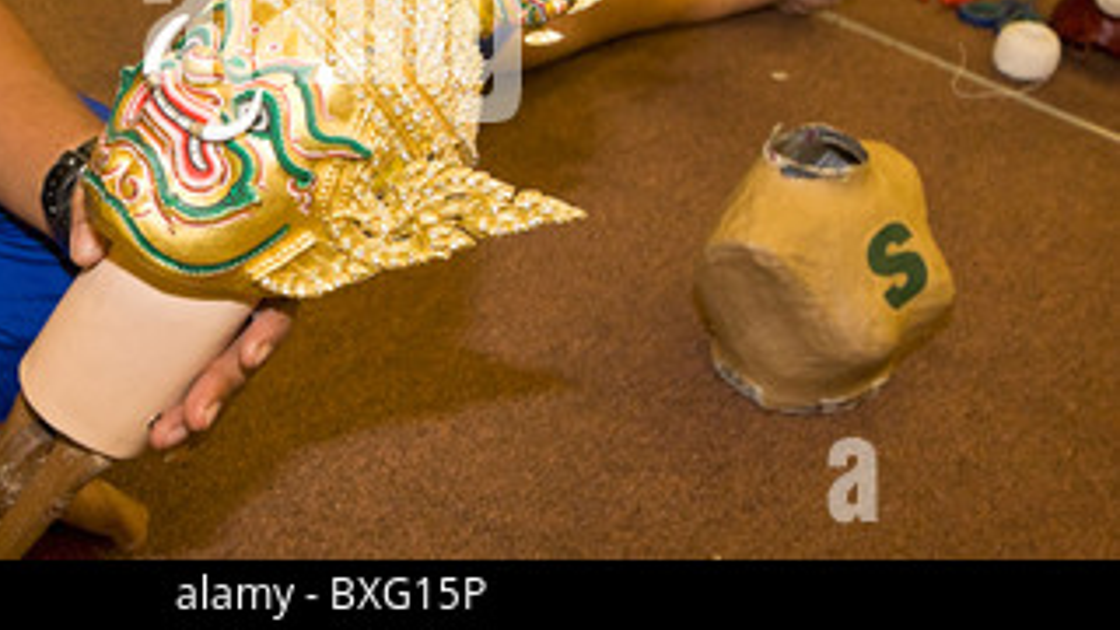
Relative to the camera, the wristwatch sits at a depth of 149cm.
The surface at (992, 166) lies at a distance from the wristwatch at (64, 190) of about 102cm.
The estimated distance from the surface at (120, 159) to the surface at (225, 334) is 13cm.
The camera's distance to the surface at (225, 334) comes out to 143cm.
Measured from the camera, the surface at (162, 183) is 136cm away.
